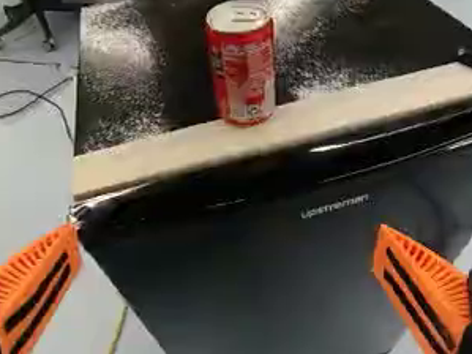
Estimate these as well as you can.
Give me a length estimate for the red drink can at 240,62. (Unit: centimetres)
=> 11.0 cm
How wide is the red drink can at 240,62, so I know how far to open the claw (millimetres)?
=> 55 mm
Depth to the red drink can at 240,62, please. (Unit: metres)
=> 0.310 m
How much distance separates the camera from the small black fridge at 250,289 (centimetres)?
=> 45.7 cm
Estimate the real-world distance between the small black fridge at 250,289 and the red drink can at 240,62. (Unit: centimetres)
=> 28.0 cm
